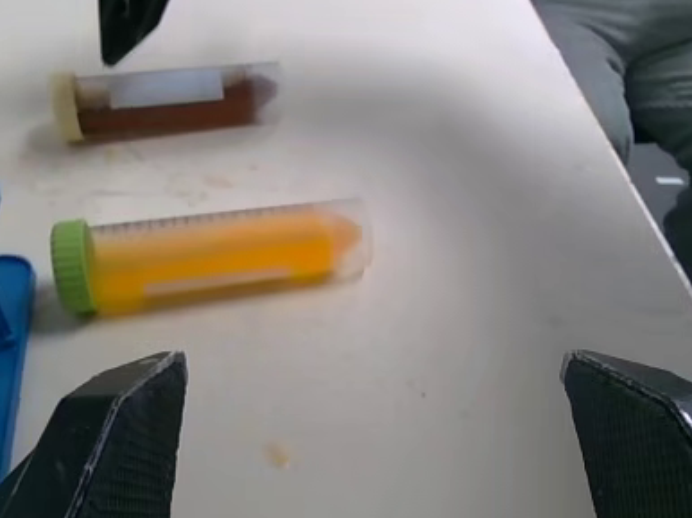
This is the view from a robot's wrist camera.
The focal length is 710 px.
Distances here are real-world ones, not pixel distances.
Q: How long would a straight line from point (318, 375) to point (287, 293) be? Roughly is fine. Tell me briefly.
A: Point (318, 375) and point (287, 293) sit about 4 centimeters from each other.
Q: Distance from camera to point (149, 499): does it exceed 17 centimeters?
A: no
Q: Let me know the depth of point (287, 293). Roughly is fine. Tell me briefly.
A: Point (287, 293) is at a depth of 27 centimeters.
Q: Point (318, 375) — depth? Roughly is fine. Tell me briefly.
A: The depth of point (318, 375) is 23 centimeters.
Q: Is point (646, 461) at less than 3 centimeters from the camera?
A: no
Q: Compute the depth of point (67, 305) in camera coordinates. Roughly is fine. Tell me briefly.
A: The range from the camera to point (67, 305) is 25 centimeters.
